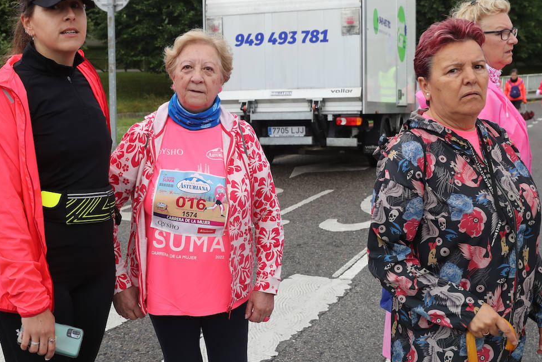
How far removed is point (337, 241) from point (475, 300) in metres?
4.61

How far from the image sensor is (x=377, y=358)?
3925 millimetres

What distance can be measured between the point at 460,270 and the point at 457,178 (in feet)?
0.94

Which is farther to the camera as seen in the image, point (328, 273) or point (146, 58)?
point (146, 58)

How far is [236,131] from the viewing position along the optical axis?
2592mm

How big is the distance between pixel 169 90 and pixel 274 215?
3155 centimetres

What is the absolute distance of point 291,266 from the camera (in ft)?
18.9

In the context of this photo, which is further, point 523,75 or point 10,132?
point 523,75

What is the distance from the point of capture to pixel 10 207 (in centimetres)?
201

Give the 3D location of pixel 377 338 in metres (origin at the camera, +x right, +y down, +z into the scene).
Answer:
(0.67, 0.99, 4.24)

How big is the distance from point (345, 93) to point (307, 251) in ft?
15.0

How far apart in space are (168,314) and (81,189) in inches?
23.8

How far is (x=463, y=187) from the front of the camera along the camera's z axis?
6.78 ft

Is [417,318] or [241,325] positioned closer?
[417,318]

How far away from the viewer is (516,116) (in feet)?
9.89

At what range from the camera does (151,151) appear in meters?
2.51

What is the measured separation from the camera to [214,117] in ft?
8.39

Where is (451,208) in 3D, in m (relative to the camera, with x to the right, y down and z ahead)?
(0.56, 0.08, 2.05)

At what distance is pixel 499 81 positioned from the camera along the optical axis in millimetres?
3444

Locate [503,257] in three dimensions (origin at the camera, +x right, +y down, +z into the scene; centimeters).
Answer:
(72, 24, 209)

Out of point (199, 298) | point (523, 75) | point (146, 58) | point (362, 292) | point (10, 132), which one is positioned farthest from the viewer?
point (523, 75)

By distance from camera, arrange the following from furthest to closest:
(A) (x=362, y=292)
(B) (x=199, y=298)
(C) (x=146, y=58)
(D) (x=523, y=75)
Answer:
(D) (x=523, y=75) → (C) (x=146, y=58) → (A) (x=362, y=292) → (B) (x=199, y=298)

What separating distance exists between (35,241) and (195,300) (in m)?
0.66
